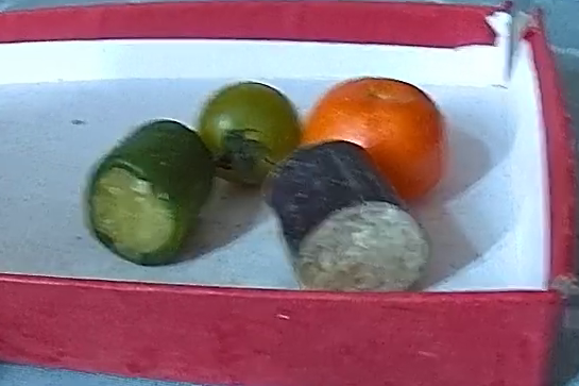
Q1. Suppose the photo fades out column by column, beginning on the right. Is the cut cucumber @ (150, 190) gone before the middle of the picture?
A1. No

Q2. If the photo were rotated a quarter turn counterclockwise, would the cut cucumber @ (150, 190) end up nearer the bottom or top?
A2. Bottom

